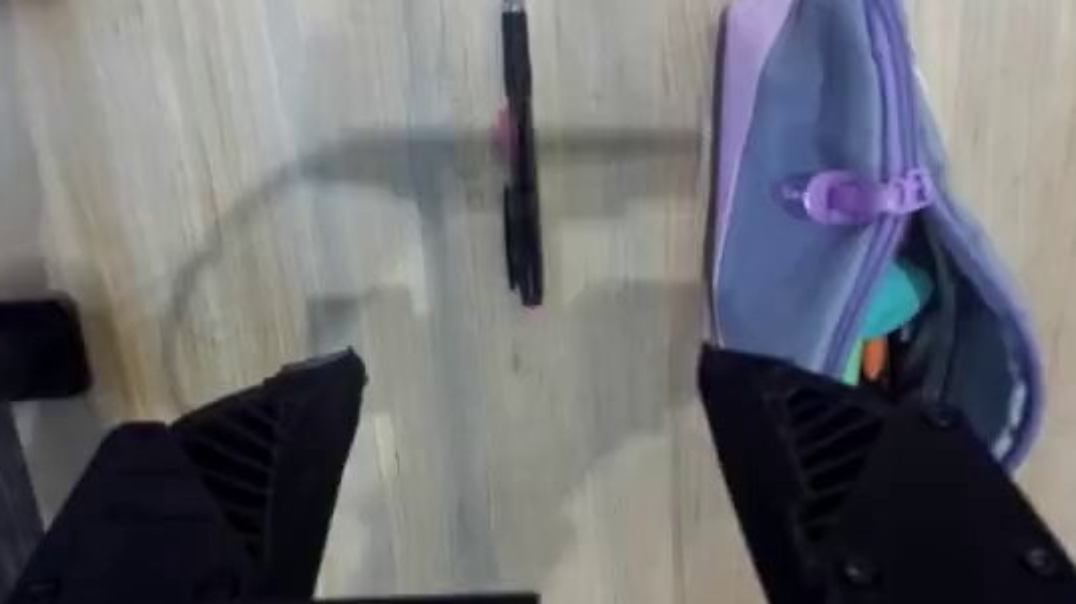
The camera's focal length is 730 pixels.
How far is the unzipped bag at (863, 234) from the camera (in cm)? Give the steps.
Physical size ≈ 10.5 cm
Endpoints: (712, 295), (956, 198)
Size in pixels = √((956 - 712)² + (295 - 198)²) = 263 px
Distance = focal length × physical size / size in pixels = 730 × 10.5 / 263 = 29.1 cm
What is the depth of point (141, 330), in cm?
33.8
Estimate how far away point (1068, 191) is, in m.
0.35
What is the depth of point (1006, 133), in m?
0.34
